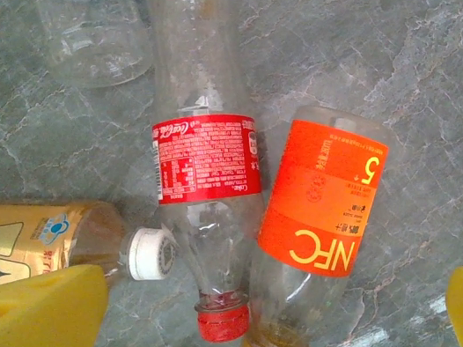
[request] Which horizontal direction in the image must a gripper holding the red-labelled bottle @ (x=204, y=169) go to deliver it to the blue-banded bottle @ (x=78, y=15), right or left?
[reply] left
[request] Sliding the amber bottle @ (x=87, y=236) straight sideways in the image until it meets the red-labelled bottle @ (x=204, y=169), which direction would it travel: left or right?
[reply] right
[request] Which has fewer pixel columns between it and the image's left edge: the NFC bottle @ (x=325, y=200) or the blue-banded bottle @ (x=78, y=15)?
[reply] the blue-banded bottle
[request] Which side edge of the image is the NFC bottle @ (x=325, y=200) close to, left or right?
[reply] right
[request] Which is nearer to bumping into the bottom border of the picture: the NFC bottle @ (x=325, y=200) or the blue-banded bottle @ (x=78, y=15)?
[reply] the NFC bottle
